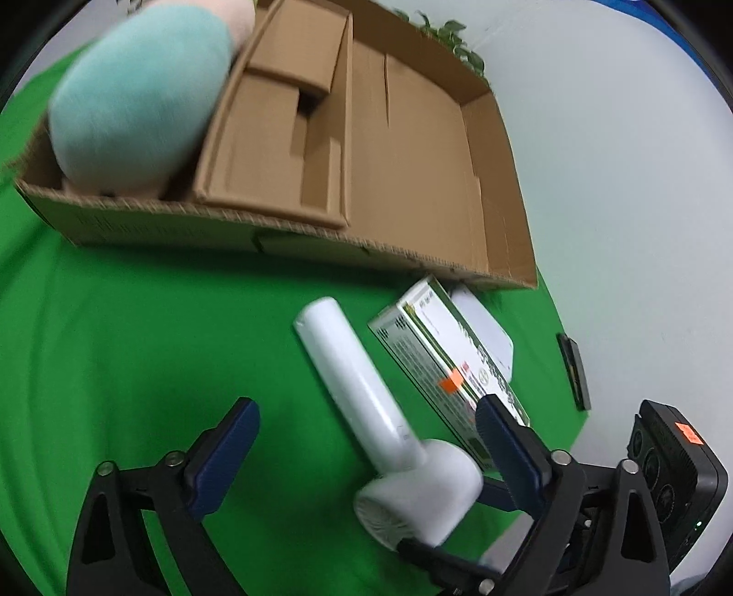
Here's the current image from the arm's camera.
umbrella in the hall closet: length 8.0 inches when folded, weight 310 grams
Q1. What's the spatial distance between pixel (472, 517) and the dryer at (348, 367) in meters? Roughly is fine. Leave out the unit.
A1. 0.18

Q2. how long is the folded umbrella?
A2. 8.0 inches

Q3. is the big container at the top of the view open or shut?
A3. open

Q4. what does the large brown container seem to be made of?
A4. it looks like it's made of cardboard.

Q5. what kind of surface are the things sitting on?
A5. they're on a surface covered with a bright green cloth.

